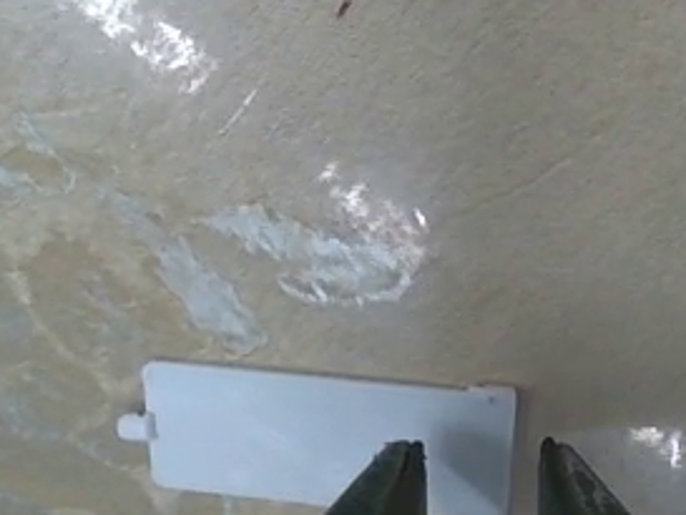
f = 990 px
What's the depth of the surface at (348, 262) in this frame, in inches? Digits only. 6.1
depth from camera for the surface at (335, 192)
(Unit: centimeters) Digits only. 15.0
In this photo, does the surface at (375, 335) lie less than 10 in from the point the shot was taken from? Yes.
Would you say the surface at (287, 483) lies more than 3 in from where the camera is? Yes.
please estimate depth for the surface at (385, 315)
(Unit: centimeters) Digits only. 15.5
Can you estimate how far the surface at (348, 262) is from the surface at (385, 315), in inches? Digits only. 0.4
